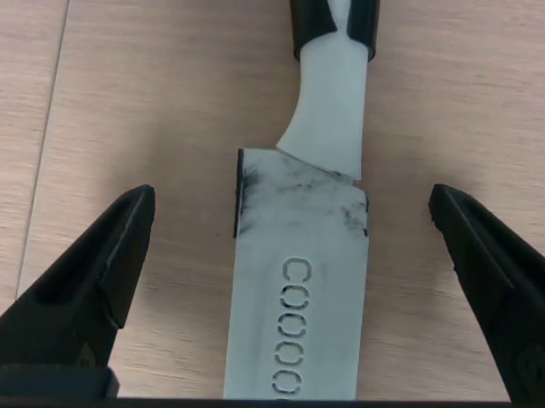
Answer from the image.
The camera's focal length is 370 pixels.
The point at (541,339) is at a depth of 3 inches.
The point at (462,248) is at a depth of 4 inches.
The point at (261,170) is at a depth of 5 inches.
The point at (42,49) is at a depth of 6 inches.
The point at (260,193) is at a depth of 5 inches.
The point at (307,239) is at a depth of 5 inches.
